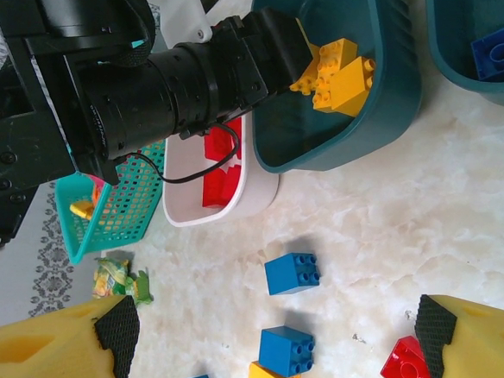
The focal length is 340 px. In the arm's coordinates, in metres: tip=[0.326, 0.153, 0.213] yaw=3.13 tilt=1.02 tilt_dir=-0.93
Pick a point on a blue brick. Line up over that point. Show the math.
Blue brick: at (501, 51)
Where the gripper would land: (485, 295)
Gap right in the image ≈ 0.043 m
Gap up in the image ≈ 0.163 m
Image right, in the arm's axes = (cos(yaw), sin(yaw)) = (cos(3.13), sin(3.13)) = (-1.000, 0.012)
Image up, in the arm's axes = (-sin(yaw), cos(yaw)) = (-0.012, -1.000)
Move = gap right * image right + gap up * image up = 0.043 * (-1.000, 0.012) + 0.163 * (-0.012, -1.000) = (-0.045, -0.162) m
New position = tip + move = (0.326, 0.153) + (-0.045, -0.162) = (0.281, -0.009) m
Length of the move = sqrt((-0.045)^2 + (-0.162)^2) = 0.168 m
Lined up already (within 0.02 m)? 0.168 >= 0.02, so no
